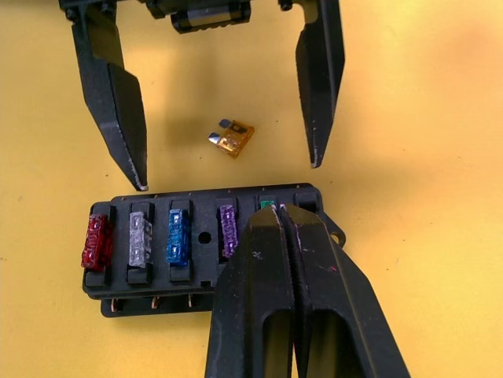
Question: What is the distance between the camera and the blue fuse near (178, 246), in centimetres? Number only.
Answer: 11.2

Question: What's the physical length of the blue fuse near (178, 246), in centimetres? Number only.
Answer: 2.1

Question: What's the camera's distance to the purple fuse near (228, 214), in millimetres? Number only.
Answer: 120

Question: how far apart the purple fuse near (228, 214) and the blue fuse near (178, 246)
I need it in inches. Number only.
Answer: 0.9

